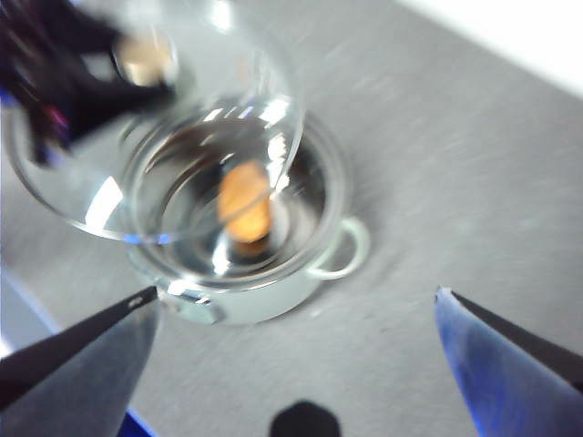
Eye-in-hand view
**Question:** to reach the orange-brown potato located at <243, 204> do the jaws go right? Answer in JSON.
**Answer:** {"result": false}

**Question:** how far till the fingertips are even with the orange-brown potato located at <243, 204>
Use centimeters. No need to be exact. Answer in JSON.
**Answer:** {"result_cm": 32}

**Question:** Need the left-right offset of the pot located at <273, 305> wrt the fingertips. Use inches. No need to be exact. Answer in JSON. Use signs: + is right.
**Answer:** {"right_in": -1}

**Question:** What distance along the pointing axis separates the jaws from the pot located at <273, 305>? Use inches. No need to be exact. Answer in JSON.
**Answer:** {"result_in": 10}

